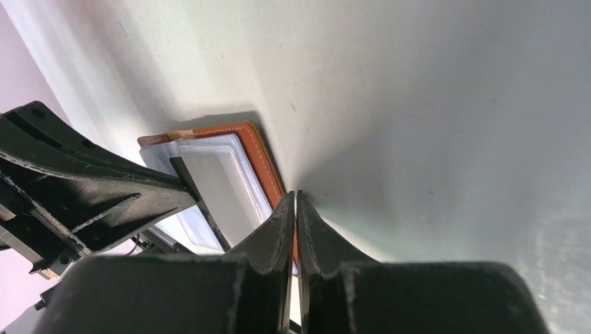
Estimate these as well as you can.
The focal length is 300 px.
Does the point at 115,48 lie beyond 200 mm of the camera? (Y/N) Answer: Y
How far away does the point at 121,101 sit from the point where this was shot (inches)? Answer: around 11.3 in
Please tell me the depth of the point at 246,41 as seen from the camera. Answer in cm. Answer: around 12.8 cm
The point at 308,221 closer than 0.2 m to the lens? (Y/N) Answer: Y
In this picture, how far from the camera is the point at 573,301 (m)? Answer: around 0.082 m
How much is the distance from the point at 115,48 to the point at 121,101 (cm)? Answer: around 6.5 cm
